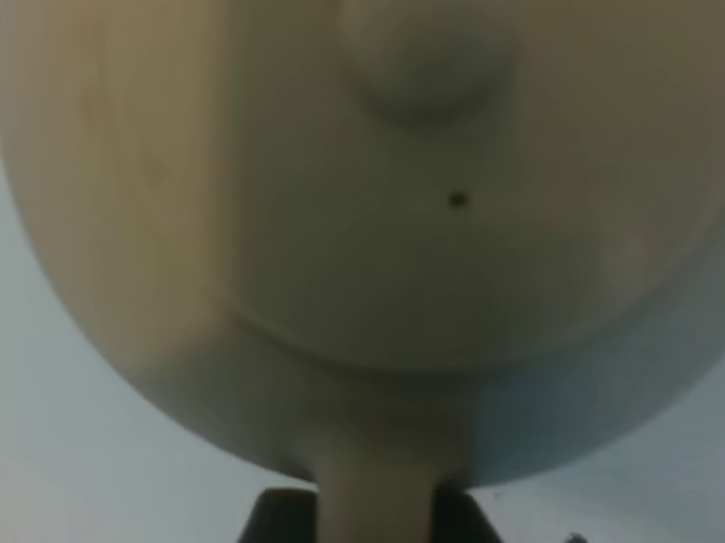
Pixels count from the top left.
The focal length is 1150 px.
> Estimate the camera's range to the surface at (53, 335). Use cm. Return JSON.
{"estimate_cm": 31.9}
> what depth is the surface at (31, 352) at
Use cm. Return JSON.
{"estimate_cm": 32.7}
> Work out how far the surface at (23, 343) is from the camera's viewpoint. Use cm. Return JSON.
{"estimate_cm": 32.7}
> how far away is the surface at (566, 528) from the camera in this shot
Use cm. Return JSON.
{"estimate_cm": 24.3}
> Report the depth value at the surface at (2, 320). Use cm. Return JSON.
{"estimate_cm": 32.7}
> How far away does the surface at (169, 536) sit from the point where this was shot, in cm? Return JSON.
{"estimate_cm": 32.9}
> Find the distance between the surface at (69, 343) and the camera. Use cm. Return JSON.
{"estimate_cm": 31.7}
